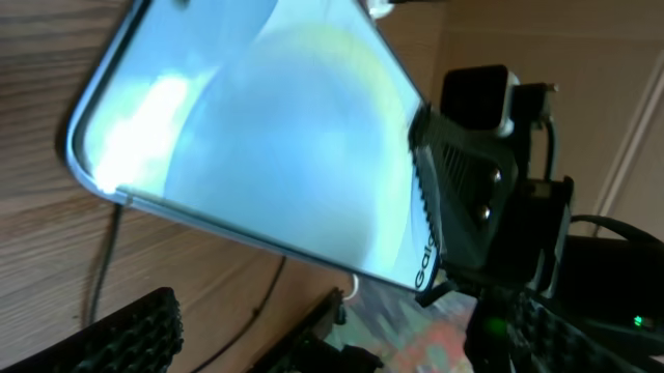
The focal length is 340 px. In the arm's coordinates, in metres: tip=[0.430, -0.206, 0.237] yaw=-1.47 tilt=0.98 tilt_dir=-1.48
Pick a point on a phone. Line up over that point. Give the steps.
Phone: at (250, 104)
Spot straight below the gripper: (19, 140)
Offset right in the image ≈ -0.006 m (measured in the arm's xy plane; from this camera angle, the point appears right of the landing spot)
Offset up in the image ≈ 0.056 m
Image right, in the arm's axes = (cos(yaw), sin(yaw)) = (cos(-1.47), sin(-1.47)) = (0.101, -0.995)
Image up, in the arm's axes = (-sin(yaw), cos(yaw)) = (0.995, 0.101)
Move = offset right × image right + offset up × image up = -0.006 × (0.101, -0.995) + 0.056 × (0.995, 0.101) = (0.055, 0.012) m
Target = tip + move = (0.430, -0.206) + (0.055, 0.012) = (0.485, -0.194) m
Length of the move = √(0.055² + 0.012²) = 0.056 m
Lined up before moving (within 0.02 m)? 0.056 ≥ 0.02, so no
